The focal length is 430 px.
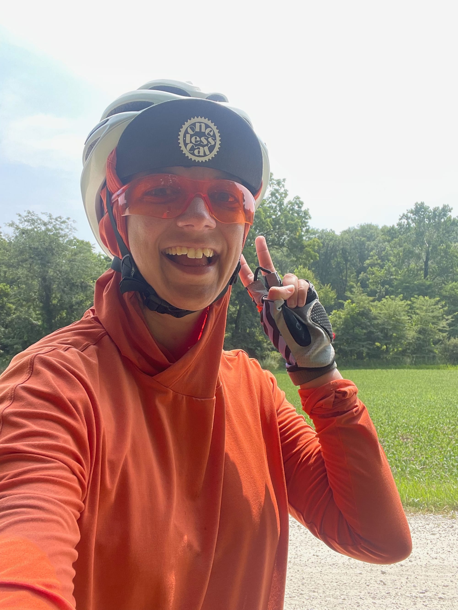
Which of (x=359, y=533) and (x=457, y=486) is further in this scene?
(x=457, y=486)

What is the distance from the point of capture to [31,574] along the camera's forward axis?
2.57 feet

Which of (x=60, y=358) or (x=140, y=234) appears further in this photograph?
(x=140, y=234)

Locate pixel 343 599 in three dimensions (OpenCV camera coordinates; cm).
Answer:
(78, 201, 296)

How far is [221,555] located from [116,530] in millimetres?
418

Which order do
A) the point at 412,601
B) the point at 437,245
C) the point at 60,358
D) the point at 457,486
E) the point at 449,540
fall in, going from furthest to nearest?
the point at 437,245 > the point at 457,486 > the point at 449,540 > the point at 412,601 > the point at 60,358

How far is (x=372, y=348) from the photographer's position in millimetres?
42219

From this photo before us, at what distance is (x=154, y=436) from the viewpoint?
4.04 ft

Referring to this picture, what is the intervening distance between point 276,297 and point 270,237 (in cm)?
3813

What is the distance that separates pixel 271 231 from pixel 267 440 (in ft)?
124

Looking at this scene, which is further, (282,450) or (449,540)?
(449,540)

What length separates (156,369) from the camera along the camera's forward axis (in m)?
1.33

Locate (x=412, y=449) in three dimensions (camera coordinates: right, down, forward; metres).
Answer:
(4.07, 3.22, 9.66)

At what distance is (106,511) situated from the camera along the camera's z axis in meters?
1.04

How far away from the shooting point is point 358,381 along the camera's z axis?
2598cm

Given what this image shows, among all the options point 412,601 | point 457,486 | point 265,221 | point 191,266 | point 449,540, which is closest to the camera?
point 191,266

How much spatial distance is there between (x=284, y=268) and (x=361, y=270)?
27.6 metres

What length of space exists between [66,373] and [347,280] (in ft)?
205

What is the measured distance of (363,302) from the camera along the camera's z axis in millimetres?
45438

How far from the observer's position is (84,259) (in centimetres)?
3600

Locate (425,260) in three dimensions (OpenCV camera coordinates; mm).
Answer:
(26709, -6050, 59094)

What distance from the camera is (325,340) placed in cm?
168

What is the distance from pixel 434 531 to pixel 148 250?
399 cm
